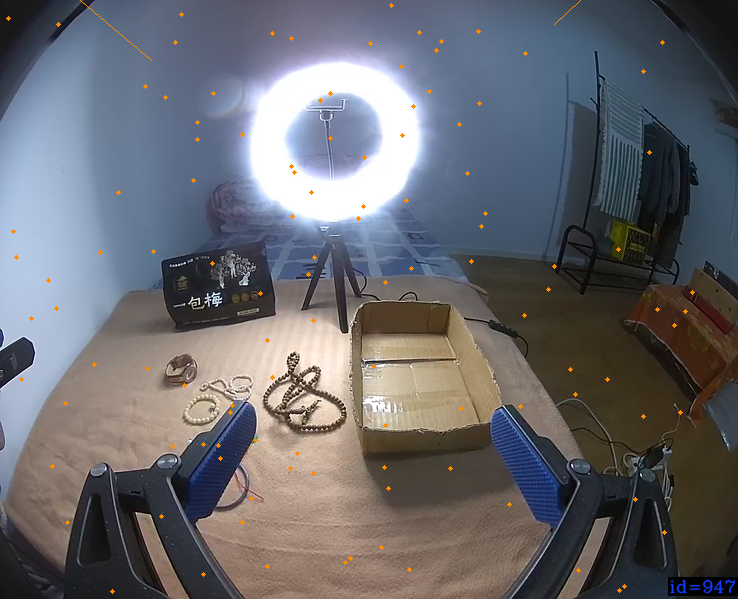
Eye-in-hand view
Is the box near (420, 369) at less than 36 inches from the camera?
yes
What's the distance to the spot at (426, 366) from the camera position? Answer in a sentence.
It's roughly 17.2 inches from the lens.
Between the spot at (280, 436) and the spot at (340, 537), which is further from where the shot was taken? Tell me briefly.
Farther: the spot at (280, 436)
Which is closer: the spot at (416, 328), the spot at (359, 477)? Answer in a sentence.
The spot at (359, 477) is nearer the lens.
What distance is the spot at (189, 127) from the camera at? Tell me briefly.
About 31.0 inches.
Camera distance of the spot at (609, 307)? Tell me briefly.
51.9 inches.
